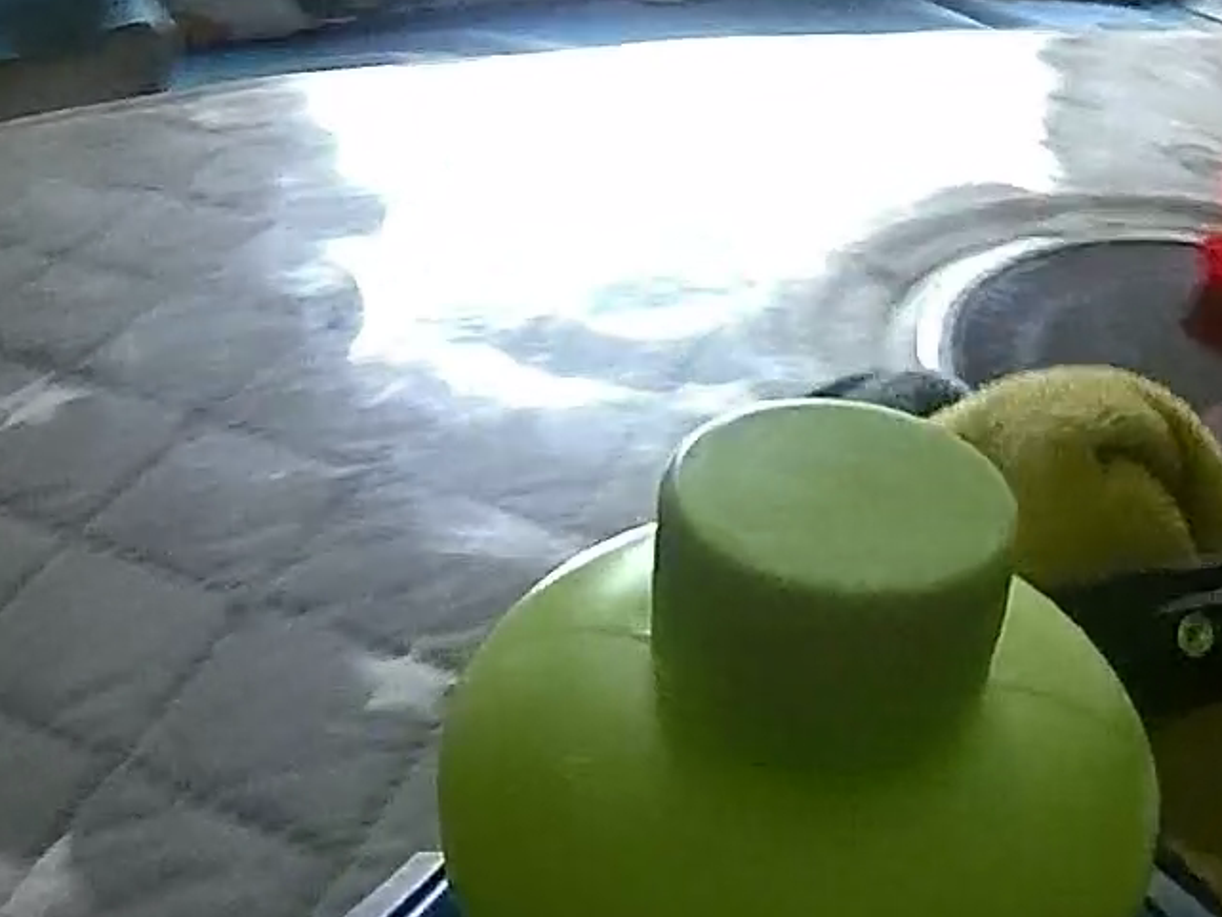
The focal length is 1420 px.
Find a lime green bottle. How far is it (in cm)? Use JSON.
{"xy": [790, 803], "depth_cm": 10.8}
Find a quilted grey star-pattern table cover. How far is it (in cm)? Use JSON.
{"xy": [6, 544], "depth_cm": 29.4}
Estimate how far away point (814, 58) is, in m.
0.61
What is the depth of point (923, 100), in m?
0.58
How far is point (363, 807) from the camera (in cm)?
24.8
